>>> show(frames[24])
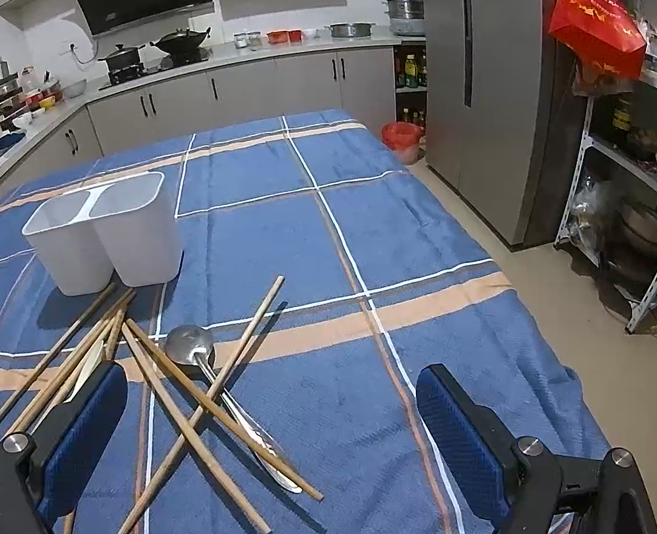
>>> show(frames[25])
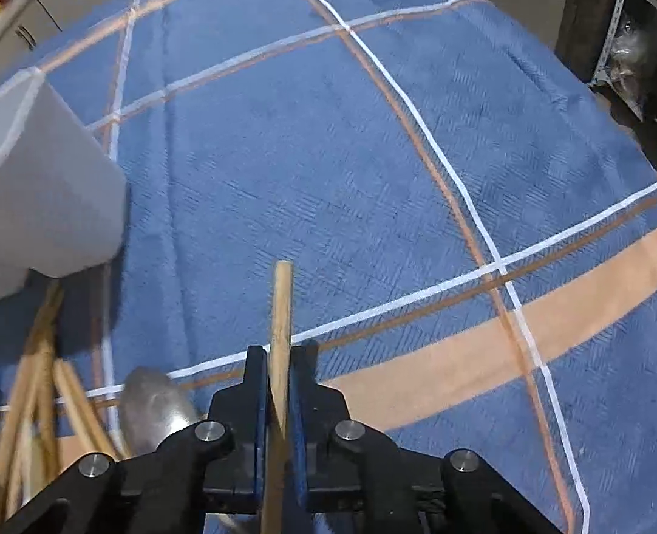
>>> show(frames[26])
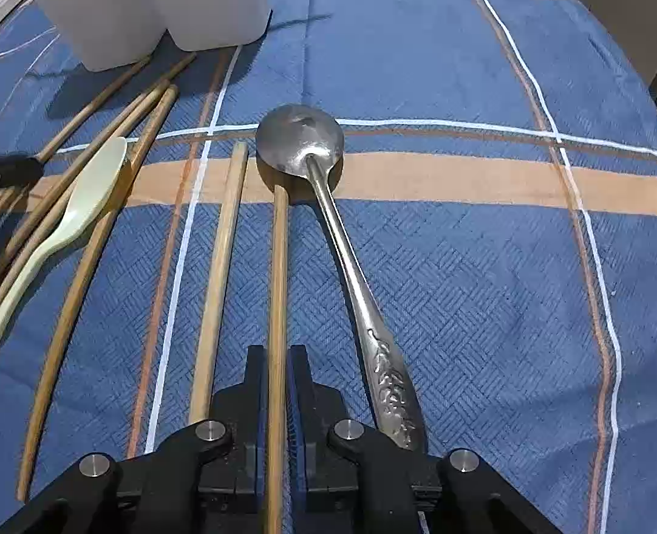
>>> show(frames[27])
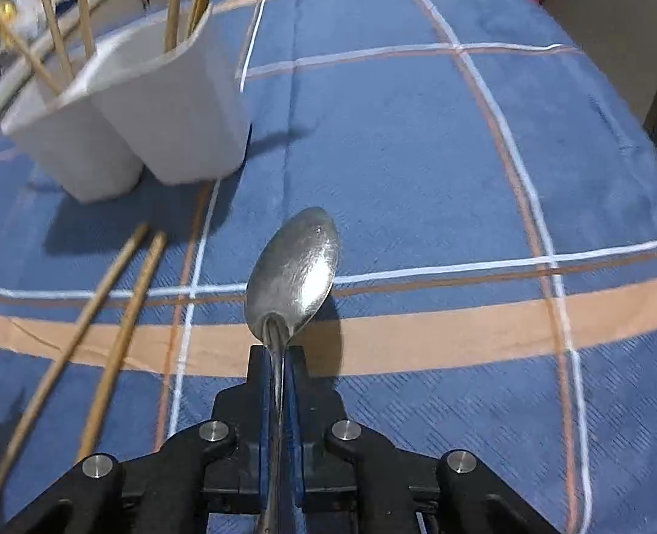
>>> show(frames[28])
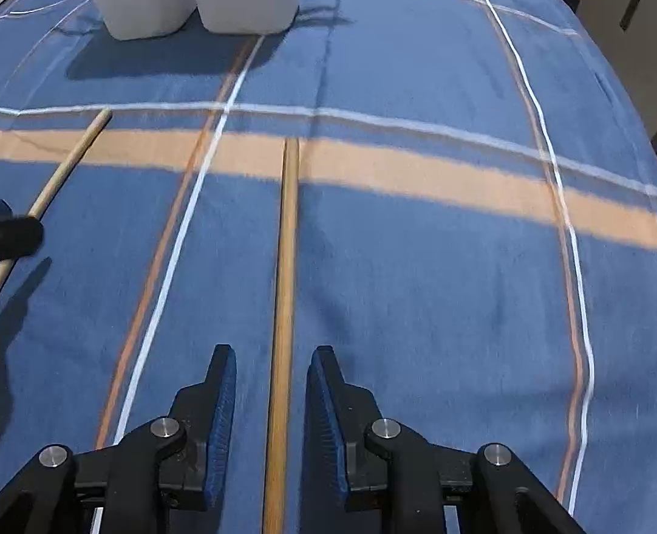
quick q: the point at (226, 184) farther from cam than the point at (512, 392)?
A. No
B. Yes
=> B.
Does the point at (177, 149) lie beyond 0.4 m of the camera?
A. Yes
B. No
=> B.
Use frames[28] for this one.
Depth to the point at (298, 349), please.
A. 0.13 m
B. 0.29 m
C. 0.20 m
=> A.
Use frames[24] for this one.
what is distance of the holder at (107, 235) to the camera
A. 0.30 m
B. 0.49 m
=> A.
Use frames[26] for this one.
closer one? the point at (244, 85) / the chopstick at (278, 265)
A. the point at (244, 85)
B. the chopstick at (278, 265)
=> B.
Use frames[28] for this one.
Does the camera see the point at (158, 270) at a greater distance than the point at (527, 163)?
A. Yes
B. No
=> B.
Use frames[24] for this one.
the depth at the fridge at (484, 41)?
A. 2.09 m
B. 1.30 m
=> B.
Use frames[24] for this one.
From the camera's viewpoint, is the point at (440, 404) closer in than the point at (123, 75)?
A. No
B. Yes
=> B.
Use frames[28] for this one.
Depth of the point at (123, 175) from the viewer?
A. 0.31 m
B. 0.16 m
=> B.
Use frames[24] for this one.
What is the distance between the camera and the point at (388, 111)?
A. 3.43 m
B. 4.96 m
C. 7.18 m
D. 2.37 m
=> D.
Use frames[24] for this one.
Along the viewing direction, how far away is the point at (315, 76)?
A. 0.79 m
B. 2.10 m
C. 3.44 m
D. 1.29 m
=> B.
